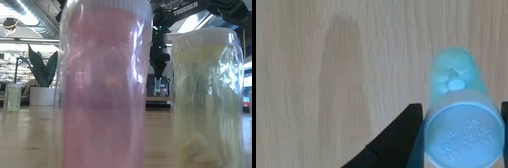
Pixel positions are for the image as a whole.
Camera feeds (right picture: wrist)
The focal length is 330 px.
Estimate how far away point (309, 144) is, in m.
0.19
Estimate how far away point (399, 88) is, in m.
0.18
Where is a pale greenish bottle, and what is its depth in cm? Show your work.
Location: (458, 126)
Endpoints: (428, 111), (499, 111)
Size in pixels = 499 - 428 = 71 px
Actual size ≈ 2.1 cm
Depth = focal length · actual size / size in pixels = 330 · 2.1 / 71 = 9.8 cm
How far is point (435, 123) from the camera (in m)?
0.10
